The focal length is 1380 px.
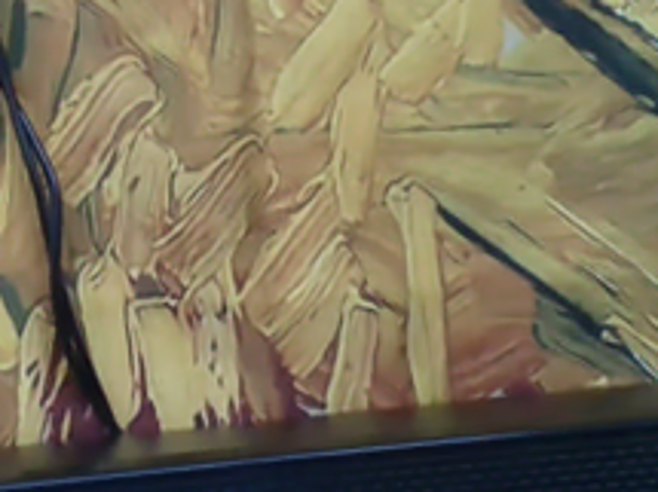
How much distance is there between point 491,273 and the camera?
340 millimetres

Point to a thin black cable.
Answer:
(1, 77)

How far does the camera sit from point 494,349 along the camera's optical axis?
0.34 meters

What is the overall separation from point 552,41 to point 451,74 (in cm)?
2.6

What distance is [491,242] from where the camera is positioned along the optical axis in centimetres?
34.1

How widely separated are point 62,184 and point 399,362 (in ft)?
0.30

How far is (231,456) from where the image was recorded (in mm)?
271

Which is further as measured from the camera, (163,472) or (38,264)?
(38,264)

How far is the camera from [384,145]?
33.7cm

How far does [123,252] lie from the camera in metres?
0.32

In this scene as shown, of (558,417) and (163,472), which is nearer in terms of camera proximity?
(163,472)

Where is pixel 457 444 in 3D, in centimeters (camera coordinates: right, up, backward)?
(2.5, -3.9, -27.6)

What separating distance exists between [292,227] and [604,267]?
0.251 ft

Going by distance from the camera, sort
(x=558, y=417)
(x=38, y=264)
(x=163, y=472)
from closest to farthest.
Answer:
1. (x=163, y=472)
2. (x=558, y=417)
3. (x=38, y=264)

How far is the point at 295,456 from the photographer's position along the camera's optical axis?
0.887 ft

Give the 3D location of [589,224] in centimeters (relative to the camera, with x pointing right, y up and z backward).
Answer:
(6.2, 0.5, -34.5)

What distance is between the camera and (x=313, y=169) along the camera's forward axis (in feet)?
1.09

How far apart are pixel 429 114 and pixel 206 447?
0.11m
